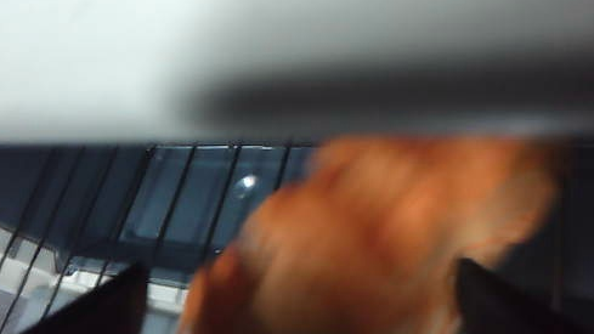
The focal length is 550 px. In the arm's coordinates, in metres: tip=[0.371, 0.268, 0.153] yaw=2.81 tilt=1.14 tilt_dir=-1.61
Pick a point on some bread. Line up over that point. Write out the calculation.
Bread: at (366, 270)
Where the gripper would land: (305, 279)
Error right in the image ≈ 0.016 m
Error up in the image ≈ -0.002 m
Image right, in the arm's axes = (cos(yaw), sin(yaw)) = (cos(2.81), sin(2.81)) = (-0.946, 0.326)
Image up, in the arm's axes = (-sin(yaw), cos(yaw)) = (-0.326, -0.946)
Move = error right · image right + error up · image up = 0.016 · (-0.946, 0.326) + (-0.002) · (-0.326, -0.946) = (-0.014, 0.007) m
Target = tip + move = (0.371, 0.268) + (-0.014, 0.007) = (0.357, 0.275) m
Distance to move = √((-0.014)² + 0.007²) = 0.016 m
Lined up before moving (within 0.02 m)? 0.016 < 0.02, so yes
